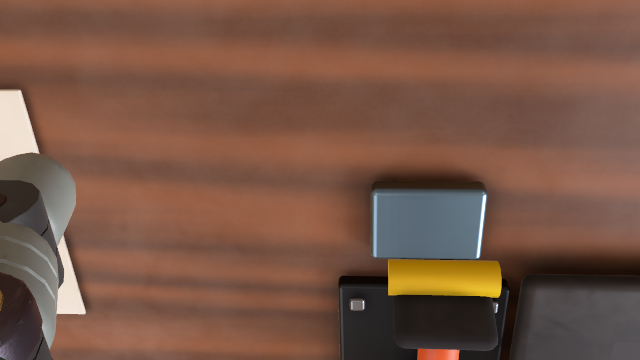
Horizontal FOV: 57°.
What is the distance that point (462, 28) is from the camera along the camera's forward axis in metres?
0.364

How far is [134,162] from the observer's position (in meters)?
0.427

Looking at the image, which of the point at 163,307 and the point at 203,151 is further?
the point at 163,307

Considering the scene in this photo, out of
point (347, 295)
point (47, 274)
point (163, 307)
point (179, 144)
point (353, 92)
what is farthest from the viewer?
point (163, 307)

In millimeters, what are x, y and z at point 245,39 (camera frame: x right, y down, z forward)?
(-48, -90, 378)

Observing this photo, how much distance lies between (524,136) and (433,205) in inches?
3.00

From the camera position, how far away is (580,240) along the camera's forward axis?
0.430 m

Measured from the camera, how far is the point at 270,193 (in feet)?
1.414

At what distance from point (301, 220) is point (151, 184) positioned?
11.4 cm

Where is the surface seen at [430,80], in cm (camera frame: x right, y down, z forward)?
(7.2, -6.5, 38.1)

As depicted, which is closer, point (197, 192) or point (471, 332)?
point (471, 332)

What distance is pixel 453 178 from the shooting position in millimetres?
414

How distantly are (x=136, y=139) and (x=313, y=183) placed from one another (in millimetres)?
130

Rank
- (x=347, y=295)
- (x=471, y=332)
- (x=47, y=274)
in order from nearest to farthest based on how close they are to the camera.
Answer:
(x=47, y=274) < (x=471, y=332) < (x=347, y=295)

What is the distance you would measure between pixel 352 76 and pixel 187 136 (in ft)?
0.408

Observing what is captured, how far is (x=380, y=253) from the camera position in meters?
0.427

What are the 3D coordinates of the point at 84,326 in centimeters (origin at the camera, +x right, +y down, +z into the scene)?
(-20.5, 12.7, 51.0)

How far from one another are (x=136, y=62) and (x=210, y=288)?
7.53 inches

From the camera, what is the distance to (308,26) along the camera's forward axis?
370 millimetres

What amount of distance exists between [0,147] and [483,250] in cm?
36.2

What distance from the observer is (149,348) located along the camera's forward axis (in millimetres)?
516

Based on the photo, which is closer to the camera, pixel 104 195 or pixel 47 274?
pixel 47 274

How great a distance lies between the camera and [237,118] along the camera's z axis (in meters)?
0.404
